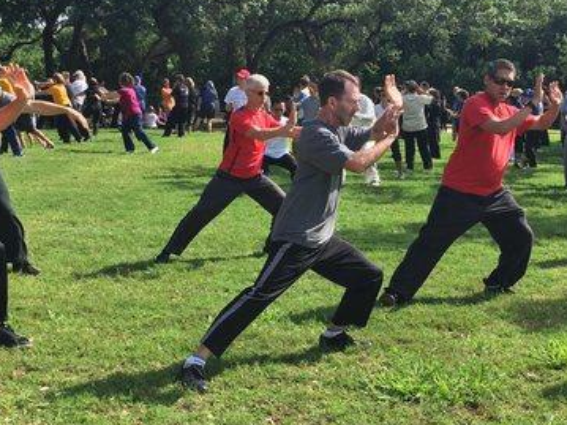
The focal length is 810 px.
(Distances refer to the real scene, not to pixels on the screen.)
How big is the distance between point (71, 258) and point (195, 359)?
3482 millimetres

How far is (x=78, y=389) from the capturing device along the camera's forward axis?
192 inches

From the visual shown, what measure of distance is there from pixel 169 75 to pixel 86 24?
10520 mm

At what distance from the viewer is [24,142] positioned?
779 inches

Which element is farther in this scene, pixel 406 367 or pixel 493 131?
pixel 493 131

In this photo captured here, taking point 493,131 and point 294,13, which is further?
point 294,13

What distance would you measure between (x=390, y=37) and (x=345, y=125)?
1476 inches

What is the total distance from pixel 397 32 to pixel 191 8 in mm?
13832

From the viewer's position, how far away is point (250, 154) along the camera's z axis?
25.3 ft

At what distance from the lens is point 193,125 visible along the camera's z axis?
27564 millimetres

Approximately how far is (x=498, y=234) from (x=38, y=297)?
155 inches

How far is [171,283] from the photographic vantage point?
7239 mm

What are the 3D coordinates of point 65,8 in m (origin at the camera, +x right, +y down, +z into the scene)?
(-8.21, -7.69, 29.68)

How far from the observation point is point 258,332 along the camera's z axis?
5.96 m

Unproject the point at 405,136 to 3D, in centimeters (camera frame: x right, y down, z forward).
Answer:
(234, -147, 1581)

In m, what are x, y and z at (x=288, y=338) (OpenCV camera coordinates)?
(0.03, 0.91, 5.85)

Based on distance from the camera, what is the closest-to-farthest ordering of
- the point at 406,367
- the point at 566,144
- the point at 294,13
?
1. the point at 406,367
2. the point at 566,144
3. the point at 294,13

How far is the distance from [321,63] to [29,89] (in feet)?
116

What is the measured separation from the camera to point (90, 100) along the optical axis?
23269 mm

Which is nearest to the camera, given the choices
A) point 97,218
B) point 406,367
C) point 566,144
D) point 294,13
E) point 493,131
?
point 406,367

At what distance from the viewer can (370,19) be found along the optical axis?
3741 cm

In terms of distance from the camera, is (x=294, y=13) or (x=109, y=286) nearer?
(x=109, y=286)

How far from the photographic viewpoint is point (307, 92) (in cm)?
1407
